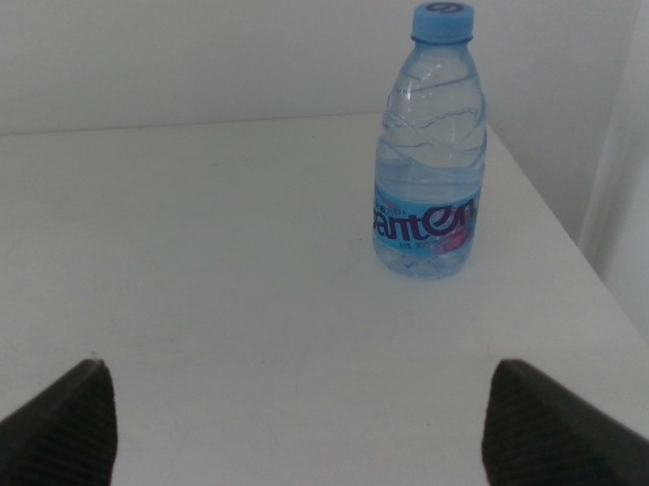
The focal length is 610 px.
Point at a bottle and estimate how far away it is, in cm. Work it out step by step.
Location: (431, 147)
Edges: (382, 135), (485, 145)
Apparent size = √((485 − 382)² + (145 − 135)²) = 103 px
Actual size ≈ 6.1 cm
Depth = focal length × actual size ÷ apparent size = 610 × 6.1 ÷ 103 = 36.1 cm
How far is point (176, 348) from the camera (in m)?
0.365
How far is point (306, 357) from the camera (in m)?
0.354
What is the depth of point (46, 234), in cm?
47.7
